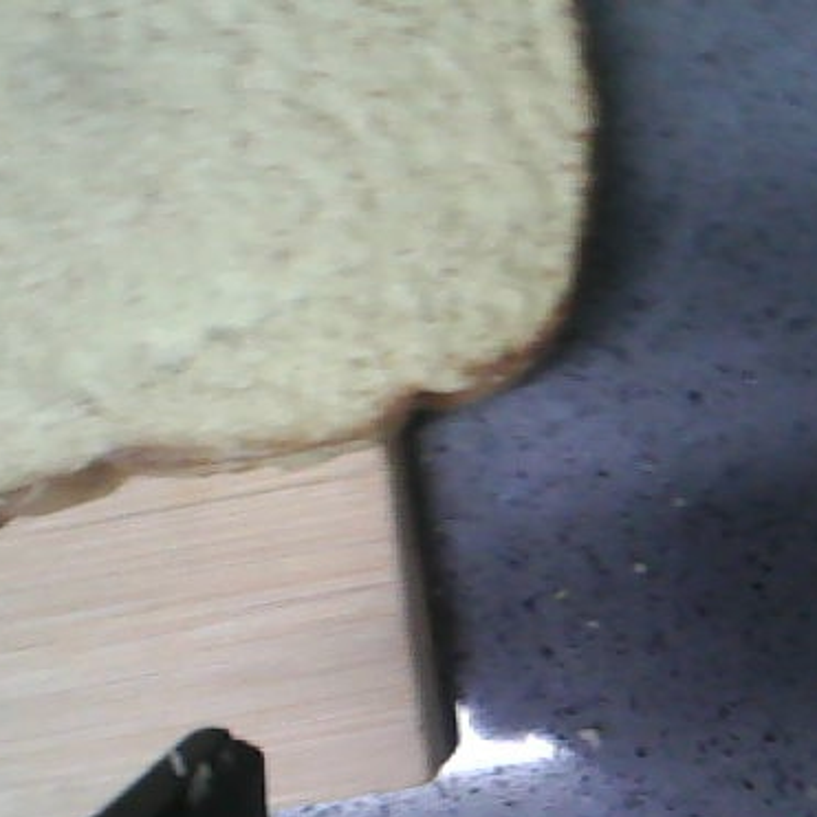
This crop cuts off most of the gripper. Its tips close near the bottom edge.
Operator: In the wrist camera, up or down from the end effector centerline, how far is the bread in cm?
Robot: up: 4.6
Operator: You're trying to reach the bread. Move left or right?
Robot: left
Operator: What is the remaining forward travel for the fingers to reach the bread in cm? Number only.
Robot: 11.6
